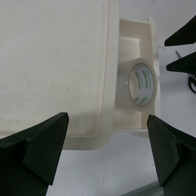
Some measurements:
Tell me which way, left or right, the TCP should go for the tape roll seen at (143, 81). right
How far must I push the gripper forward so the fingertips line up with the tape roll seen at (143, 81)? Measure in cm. 16.0 centimetres
